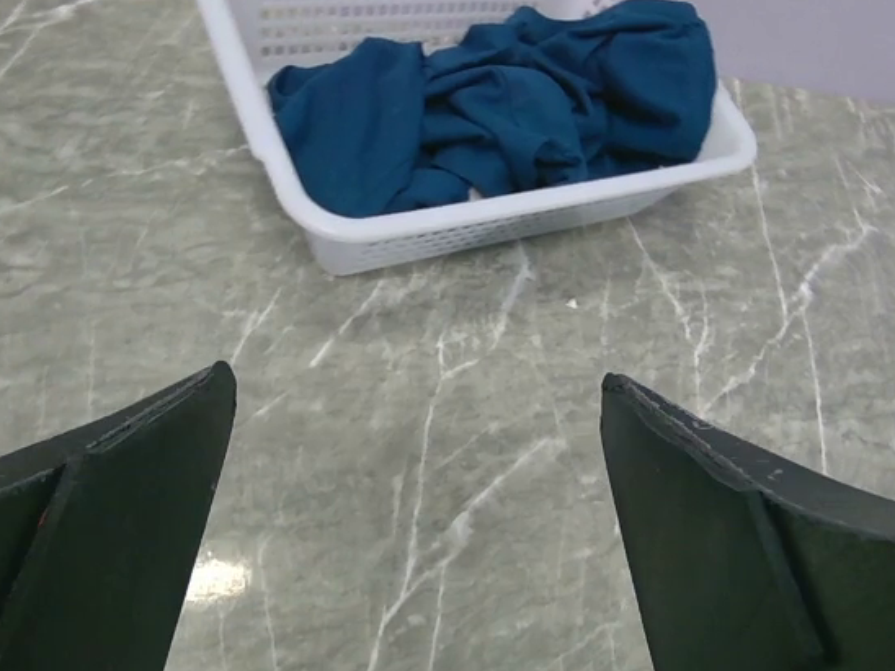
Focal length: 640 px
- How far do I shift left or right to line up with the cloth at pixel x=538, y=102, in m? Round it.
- right by 0.07 m
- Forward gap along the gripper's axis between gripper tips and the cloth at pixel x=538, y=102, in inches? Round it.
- about 14 in
